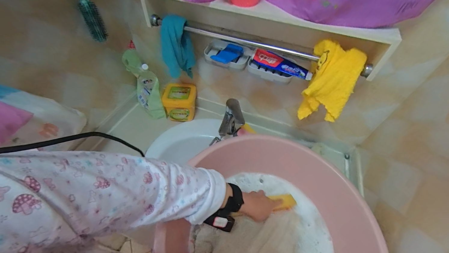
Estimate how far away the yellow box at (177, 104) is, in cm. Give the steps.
Edges: (179, 83), (179, 121)
Real size ~ 15.7 cm
Size in the image = 121 - 83 = 38 px
Focal length ~ 200 px
Depth = focal length * real size / size in the image = 200 * 15.7 / 38 = 82.6 cm
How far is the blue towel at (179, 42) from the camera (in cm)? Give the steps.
Edges: (168, 14), (179, 77)
Real size ~ 19.0 cm
Size in the image = sqrt((179 - 168)**2 + (77 - 14)**2) = 64 px
Depth = focal length * real size / size in the image = 200 * 19.0 / 64 = 59.4 cm
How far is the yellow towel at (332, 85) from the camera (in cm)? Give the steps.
Edges: (328, 39), (301, 119)
Real size ~ 20.5 cm
Size in the image = sqrt((328 - 301)**2 + (119 - 39)**2) = 84 px
Depth = focal length * real size / size in the image = 200 * 20.5 / 84 = 48.8 cm
